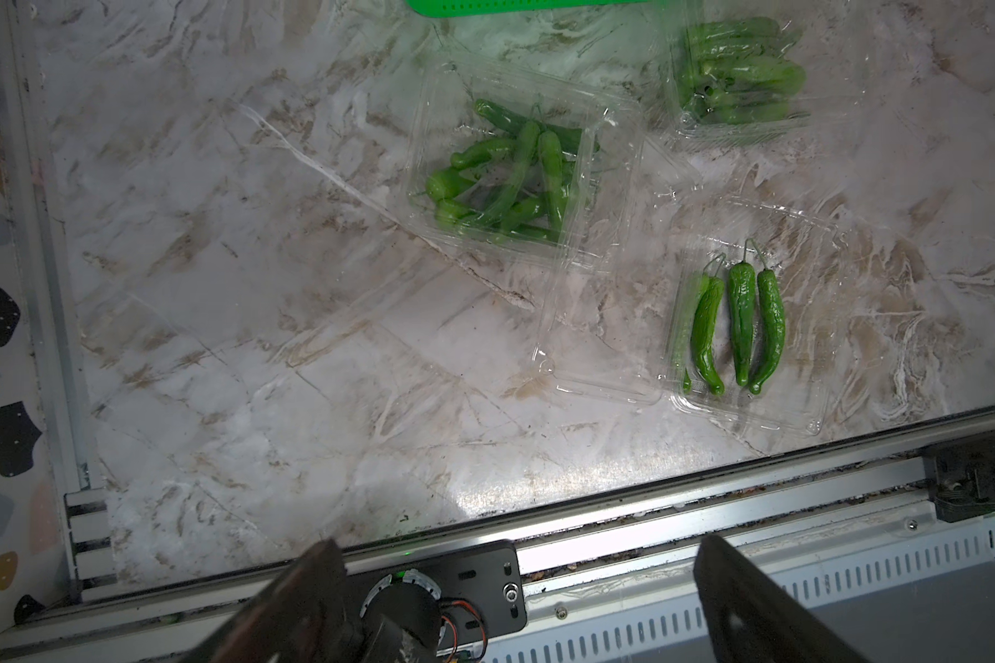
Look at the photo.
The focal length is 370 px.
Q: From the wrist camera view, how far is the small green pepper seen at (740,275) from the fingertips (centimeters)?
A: 33.0 cm in a straight line.
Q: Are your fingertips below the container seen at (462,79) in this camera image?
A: Yes.
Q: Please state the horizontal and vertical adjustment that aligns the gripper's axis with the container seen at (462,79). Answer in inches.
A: Move the gripper 2.1 in to the left and 5.3 in up.
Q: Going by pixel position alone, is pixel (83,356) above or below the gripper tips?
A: Pixel (83,356) appears above the gripper tips in the image.
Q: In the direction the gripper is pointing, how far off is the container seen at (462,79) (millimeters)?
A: Close to 336 mm.
